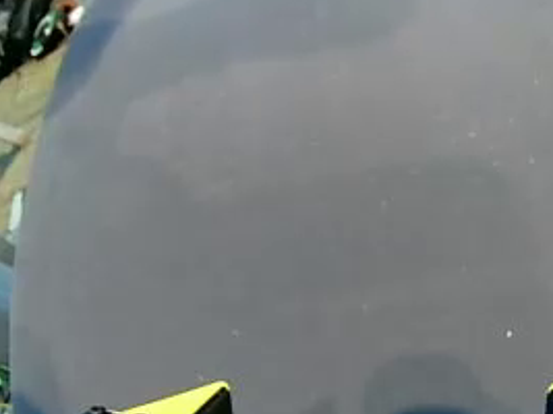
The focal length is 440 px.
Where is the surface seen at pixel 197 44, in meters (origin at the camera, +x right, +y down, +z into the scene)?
(-0.083, -0.156, 0.402)

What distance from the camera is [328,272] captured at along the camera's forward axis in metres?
0.267

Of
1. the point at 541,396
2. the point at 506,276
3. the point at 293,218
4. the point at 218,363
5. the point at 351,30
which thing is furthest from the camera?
the point at 351,30

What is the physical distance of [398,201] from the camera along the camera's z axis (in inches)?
10.66

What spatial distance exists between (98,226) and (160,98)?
0.126 m

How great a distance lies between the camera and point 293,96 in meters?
0.335

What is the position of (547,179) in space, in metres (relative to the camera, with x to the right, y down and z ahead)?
(0.174, -0.021, 0.243)

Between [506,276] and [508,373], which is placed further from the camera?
[506,276]

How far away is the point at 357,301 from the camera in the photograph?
0.831 ft

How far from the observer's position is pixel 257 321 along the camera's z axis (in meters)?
0.268

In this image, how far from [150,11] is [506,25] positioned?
0.381m

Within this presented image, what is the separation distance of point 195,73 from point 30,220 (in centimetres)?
21.3

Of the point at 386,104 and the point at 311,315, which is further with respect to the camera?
the point at 386,104

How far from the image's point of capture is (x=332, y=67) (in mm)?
335

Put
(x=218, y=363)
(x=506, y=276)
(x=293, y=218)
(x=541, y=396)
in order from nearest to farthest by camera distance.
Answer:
(x=541, y=396) → (x=506, y=276) → (x=218, y=363) → (x=293, y=218)

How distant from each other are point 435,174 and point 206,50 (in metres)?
0.247

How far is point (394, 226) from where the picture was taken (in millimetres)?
265

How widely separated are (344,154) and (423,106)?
0.221 feet

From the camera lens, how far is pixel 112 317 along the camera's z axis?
12.03 inches

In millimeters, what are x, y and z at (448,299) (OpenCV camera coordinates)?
(99, 54, 236)

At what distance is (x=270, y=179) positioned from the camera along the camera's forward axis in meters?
0.308

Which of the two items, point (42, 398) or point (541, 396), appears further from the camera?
point (42, 398)

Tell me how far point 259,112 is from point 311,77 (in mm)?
49
